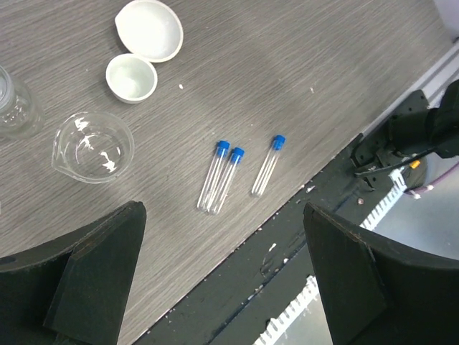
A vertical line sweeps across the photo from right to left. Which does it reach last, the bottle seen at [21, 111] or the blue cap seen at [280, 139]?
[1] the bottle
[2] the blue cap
[1] the bottle
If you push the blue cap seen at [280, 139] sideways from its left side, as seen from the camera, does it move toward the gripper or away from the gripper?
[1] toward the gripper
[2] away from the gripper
[2] away from the gripper
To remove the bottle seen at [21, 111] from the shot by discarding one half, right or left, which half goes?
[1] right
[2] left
[2] left
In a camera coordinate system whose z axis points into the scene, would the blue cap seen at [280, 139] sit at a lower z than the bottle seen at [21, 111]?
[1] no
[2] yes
[1] no
